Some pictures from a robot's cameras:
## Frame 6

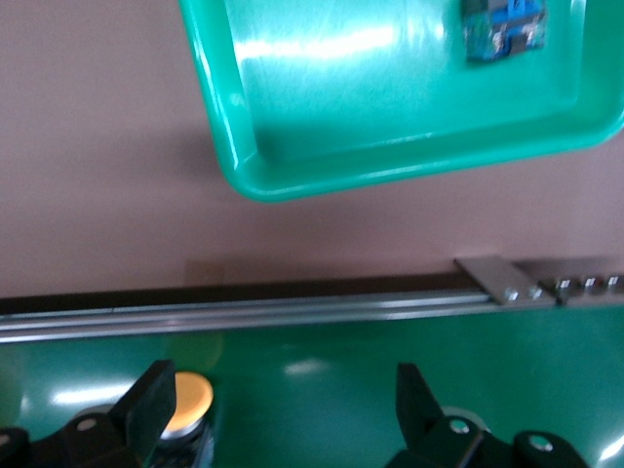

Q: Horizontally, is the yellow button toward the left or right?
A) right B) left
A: B
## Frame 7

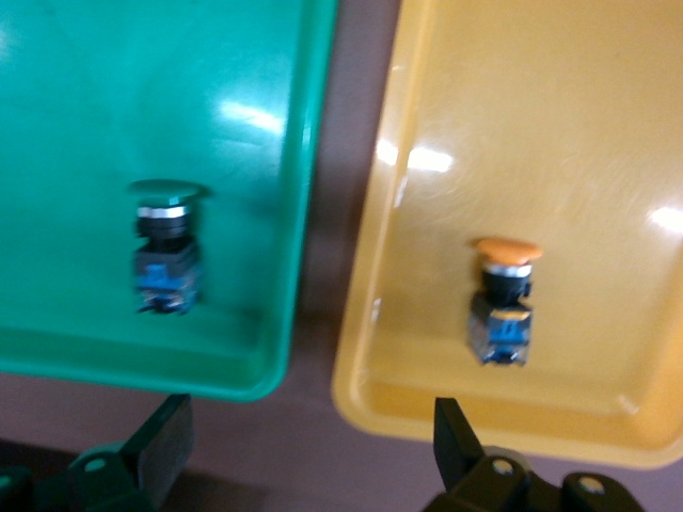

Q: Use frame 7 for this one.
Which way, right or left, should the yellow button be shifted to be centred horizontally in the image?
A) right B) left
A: B
